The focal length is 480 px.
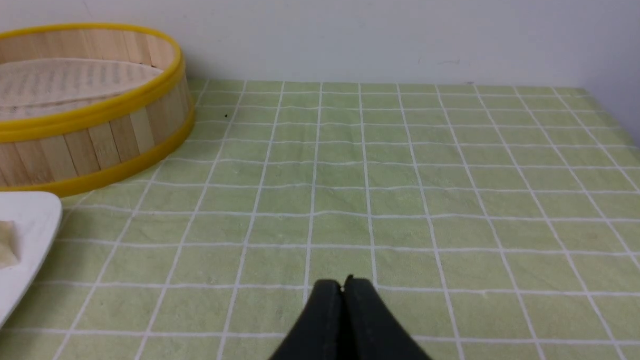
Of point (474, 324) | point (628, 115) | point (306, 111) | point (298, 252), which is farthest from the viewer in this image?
point (628, 115)

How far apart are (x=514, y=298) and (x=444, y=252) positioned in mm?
58

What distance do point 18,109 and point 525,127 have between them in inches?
20.35

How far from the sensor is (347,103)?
1.842 feet

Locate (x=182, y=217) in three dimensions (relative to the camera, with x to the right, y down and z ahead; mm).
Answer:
(-111, 31, 385)

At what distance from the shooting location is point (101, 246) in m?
0.358

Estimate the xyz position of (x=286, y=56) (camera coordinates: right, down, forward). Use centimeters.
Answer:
(-4.1, -15.2, 59.4)

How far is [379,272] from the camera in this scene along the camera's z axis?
334 millimetres

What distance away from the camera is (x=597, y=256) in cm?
34.5

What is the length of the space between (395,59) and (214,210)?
1.035 ft

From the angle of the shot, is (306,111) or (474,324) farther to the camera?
(306,111)

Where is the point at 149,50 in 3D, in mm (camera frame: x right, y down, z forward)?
(-196, -149, 562)

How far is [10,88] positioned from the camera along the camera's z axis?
0.518 metres

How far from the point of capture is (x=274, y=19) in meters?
0.568

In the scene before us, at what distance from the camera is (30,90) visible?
516 mm

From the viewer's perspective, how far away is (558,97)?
1.872 feet

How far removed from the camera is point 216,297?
31.7 centimetres

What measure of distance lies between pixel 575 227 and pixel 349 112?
26.2 centimetres

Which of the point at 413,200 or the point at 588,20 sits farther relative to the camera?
the point at 588,20

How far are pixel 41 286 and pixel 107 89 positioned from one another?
260 mm

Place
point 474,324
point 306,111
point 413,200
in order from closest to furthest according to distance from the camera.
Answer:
point 474,324, point 413,200, point 306,111

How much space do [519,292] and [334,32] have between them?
1.232 ft

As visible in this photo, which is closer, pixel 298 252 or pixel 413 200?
pixel 298 252
